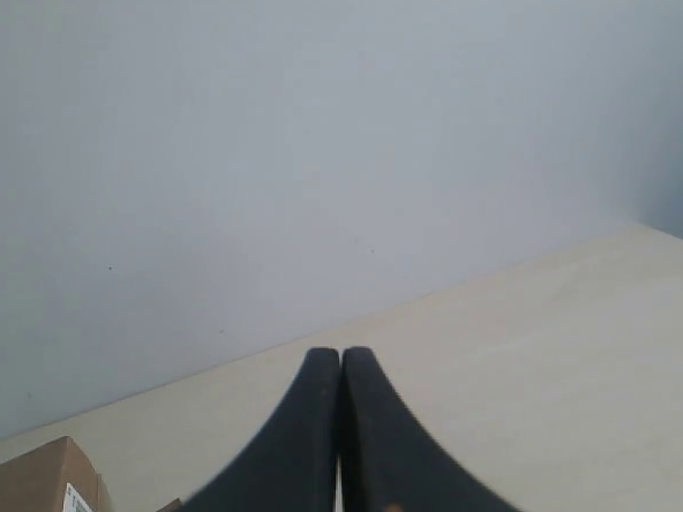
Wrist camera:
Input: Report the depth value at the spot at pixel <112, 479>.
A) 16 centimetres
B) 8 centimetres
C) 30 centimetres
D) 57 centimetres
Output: D) 57 centimetres
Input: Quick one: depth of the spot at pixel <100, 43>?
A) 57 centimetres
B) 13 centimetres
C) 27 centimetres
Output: A) 57 centimetres
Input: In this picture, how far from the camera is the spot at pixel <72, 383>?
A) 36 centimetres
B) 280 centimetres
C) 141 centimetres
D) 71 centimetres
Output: D) 71 centimetres
